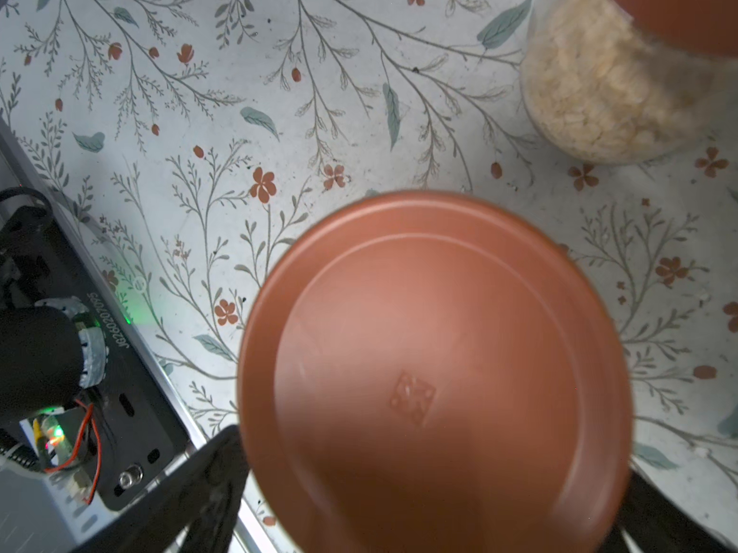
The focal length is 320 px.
<question>Which way and how far, horizontally and vertically, to line the fingers up with the beige grainy mass in m? Digits only. Count right and up as positive.</question>
<answer>[0.074, 0.086]</answer>
<question>Would the gripper still be short of the beige grainy mass after advancing 0.03 m in the direction it points?</question>
<answer>Yes</answer>
